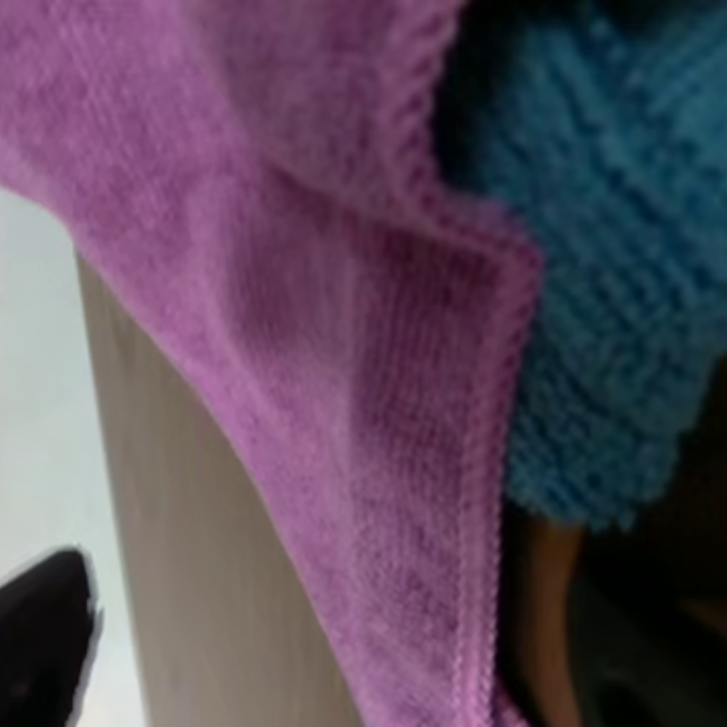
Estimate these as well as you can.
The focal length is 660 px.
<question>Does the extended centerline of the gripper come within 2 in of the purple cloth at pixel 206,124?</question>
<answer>No.</answer>
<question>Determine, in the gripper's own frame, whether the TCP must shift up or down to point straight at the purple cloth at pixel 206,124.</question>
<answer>Up.</answer>
